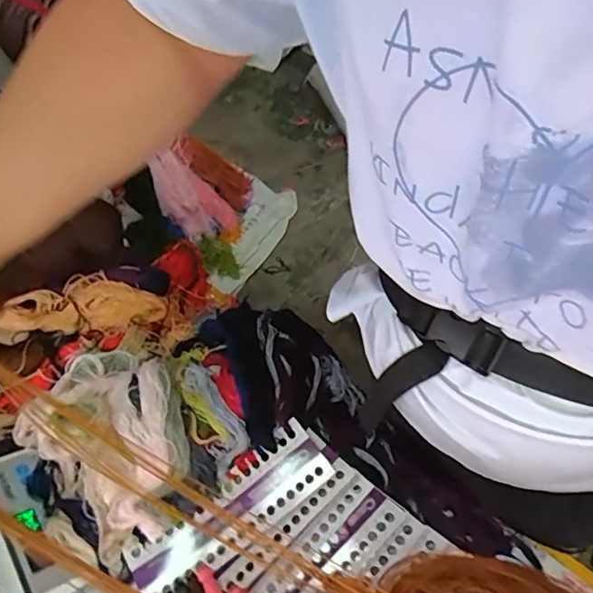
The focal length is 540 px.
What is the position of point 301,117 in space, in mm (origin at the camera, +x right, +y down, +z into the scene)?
(21, -613, 1915)

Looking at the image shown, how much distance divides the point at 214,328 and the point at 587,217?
635 mm

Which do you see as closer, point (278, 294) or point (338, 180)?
point (278, 294)

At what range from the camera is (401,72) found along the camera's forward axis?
0.750 feet

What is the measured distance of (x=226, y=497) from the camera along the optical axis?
613 millimetres

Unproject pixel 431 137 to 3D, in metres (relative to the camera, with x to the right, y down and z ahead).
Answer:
(0.059, -0.068, 0.235)

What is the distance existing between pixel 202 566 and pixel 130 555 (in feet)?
0.272

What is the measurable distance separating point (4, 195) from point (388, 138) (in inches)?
9.85

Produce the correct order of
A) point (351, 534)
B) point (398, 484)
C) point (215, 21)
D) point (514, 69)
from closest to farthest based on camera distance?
1. point (514, 69)
2. point (215, 21)
3. point (351, 534)
4. point (398, 484)

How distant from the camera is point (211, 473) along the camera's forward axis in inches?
24.75

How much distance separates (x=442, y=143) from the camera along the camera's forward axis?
23.4 centimetres

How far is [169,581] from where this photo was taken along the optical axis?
56.4 centimetres

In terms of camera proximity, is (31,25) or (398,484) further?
(31,25)

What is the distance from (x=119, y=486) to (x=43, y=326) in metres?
0.248

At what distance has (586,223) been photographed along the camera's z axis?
204 millimetres

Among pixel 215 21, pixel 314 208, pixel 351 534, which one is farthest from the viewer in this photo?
pixel 314 208

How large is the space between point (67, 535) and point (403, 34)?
0.614 m

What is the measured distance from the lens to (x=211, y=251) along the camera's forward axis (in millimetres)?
1588

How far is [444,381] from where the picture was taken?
346 millimetres

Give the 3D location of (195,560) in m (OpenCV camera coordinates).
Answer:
(-0.110, 0.286, 0.577)

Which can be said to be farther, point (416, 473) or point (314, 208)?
point (314, 208)

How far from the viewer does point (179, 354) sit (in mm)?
767

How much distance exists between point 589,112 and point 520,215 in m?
0.055
